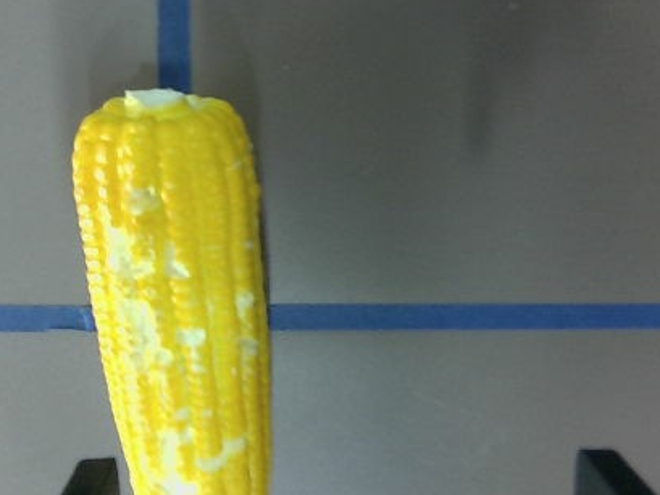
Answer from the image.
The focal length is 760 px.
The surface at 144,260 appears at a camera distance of 21.1 cm.
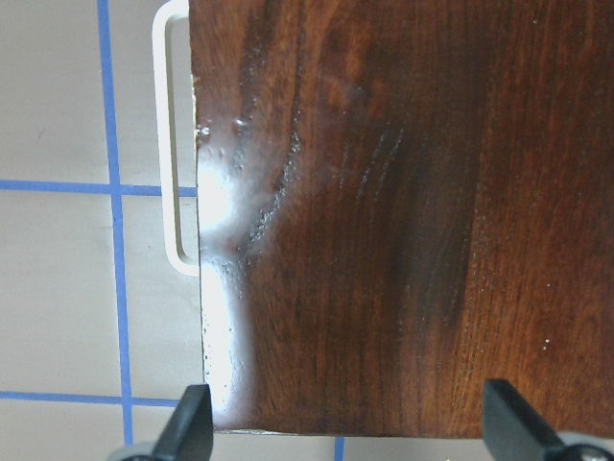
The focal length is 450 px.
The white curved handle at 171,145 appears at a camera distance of 28.1 cm.
